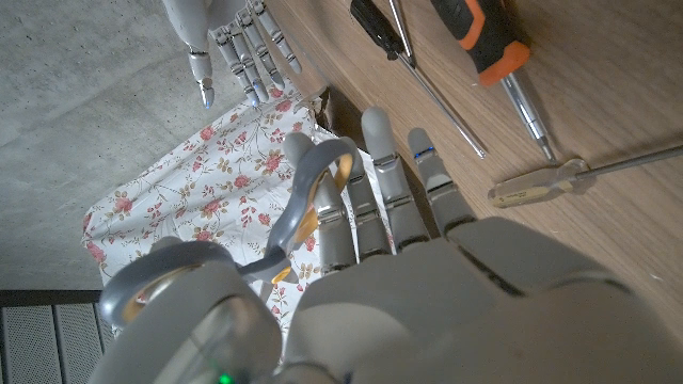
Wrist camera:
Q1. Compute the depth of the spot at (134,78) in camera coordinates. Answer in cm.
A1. 77.3 cm

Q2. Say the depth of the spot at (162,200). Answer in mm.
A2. 865 mm

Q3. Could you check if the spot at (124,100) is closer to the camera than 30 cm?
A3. no

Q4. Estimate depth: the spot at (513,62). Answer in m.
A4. 0.165 m

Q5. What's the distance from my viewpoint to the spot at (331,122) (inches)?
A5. 28.2 in

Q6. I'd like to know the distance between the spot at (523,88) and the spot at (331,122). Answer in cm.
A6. 57.8 cm

